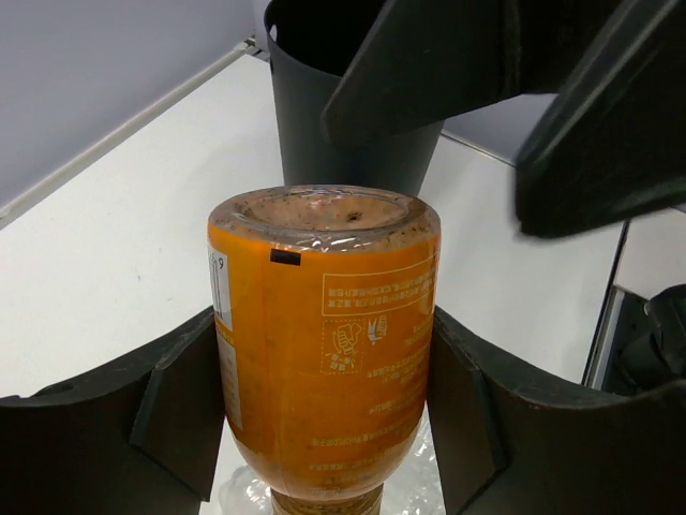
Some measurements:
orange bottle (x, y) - (327, 343)
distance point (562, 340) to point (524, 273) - 3.8 inches
